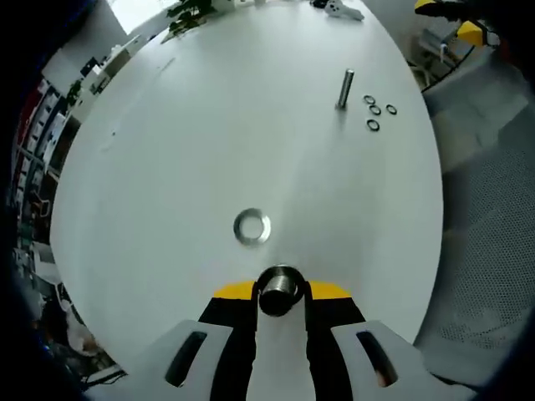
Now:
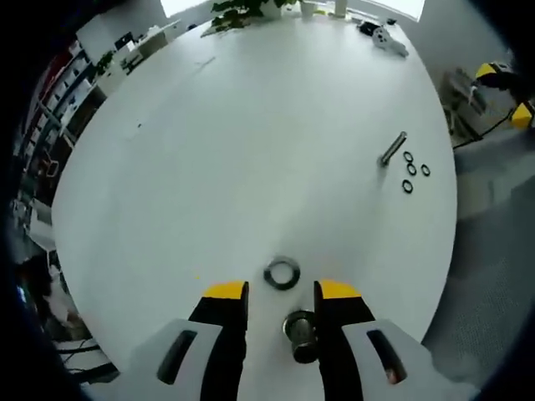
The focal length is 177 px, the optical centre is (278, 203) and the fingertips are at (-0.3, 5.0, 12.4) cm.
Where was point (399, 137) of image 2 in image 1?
[346, 76]
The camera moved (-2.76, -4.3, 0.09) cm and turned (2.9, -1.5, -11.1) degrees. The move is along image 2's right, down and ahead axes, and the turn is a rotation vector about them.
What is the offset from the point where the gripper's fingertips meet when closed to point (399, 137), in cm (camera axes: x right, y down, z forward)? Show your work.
In image 1: (346, 76)
Lens distortion: too large to triangulate
Depth ≈ 14.8 cm
Right of the camera ≈ 12.9 cm
Down from the camera ≈ -7.1 cm
Offset = (right, down, depth) - fingertips = (12.9, -7.1, 14.8) - (-0.3, 5.0, 12.4) = (13.2, -12.1, 2.4) cm
Would the fingertips close on that exact spot? no
